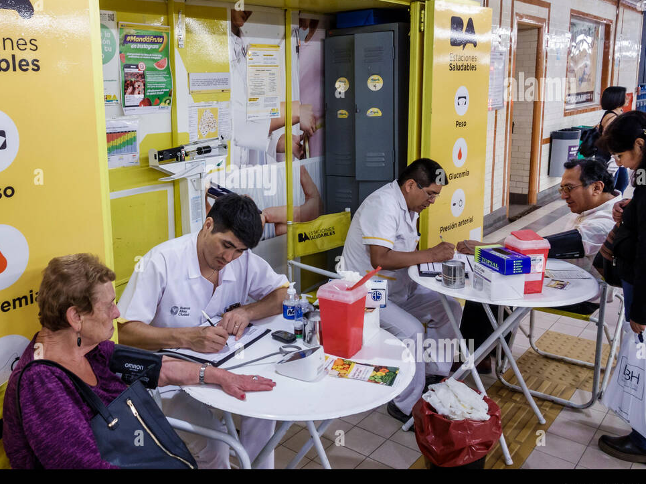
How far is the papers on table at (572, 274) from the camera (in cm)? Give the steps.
Edge pixels: (546, 277), (590, 274)
True size ~ 26.2 cm
Size in the image = sqrt((590 - 546)**2 + (277 - 274)**2) = 44 px
Focal length ~ 580 px
Distance from the camera = focal length * true size / size in the image = 580 * 26.2 / 44 = 345.4 cm
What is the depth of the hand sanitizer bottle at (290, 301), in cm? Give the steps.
Edge pixels: (292, 282), (289, 320)
True size ~ 17.7 cm
Size in the image = sqrt((292 - 289)**2 + (320 - 282)**2) = 38 px
Distance from the camera = focal length * true size / size in the image = 580 * 17.7 / 38 = 270.2 cm
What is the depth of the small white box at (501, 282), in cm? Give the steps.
Edge pixels: (472, 279), (523, 292)
True size ~ 28.1 cm
Size in the image = sqrt((523 - 472)**2 + (292 - 279)**2) = 53 px
Distance from the camera = focal length * true size / size in the image = 580 * 28.1 / 53 = 307.5 cm
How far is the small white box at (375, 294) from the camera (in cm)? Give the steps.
Edge pixels: (375, 276), (375, 308)
True size ~ 15.8 cm
Size in the image = 308 - 276 = 32 px
Distance from the camera = focal length * true size / size in the image = 580 * 15.8 / 32 = 286.4 cm
